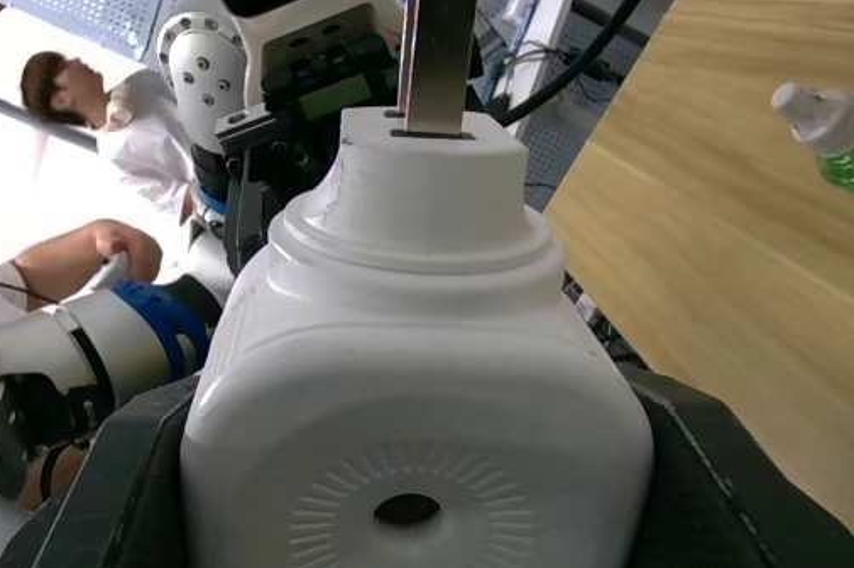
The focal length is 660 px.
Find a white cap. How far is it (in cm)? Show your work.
Position in the image: (834, 122)
Edge pixels: (817, 154), (826, 90)
Apparent size = √((826 − 817)² + (154 − 90)²) = 65 px
Physical size ≈ 3.0 cm
Distance = focal length × physical size / apparent size = 660 × 3.0 / 65 = 30.5 cm
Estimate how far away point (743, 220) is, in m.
0.44
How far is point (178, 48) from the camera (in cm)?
29.0
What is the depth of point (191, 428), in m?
0.07
